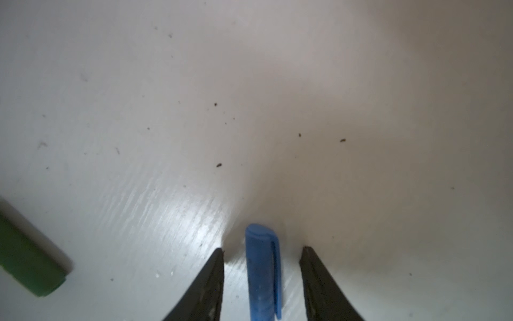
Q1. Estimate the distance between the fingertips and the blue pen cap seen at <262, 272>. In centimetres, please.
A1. about 0.6cm

